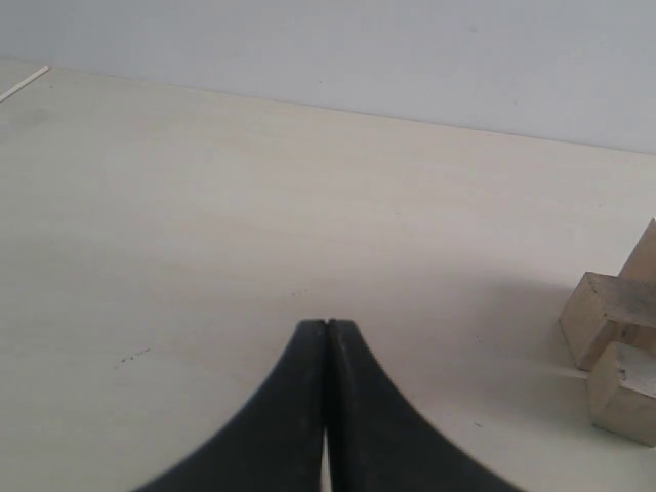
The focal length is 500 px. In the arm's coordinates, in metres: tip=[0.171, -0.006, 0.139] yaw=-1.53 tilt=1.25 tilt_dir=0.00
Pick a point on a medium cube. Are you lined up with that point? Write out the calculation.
Medium cube: at (610, 313)
Spot straight below the gripper: below the image
Offset right in the image: about 0.201 m
Offset up in the image: about 0.149 m
Image right, in the arm's axes = (cos(yaw), sin(yaw)) = (cos(-1.53), sin(-1.53)) = (0.041, -0.999)
Image up, in the arm's axes = (-sin(yaw), cos(yaw)) = (0.999, 0.041)
Move = offset right * image right + offset up * image up = 0.201 * (0.041, -0.999) + 0.149 * (0.999, 0.041) = (0.157, -0.195) m
Target = tip + move = (0.171, -0.006) + (0.157, -0.195) = (0.328, -0.201) m
Distance to move = sqrt(0.157^2 + (-0.195)^2) = 0.250 m
Lined up (within 0.02 m)? 0.250 >= 0.02, so no
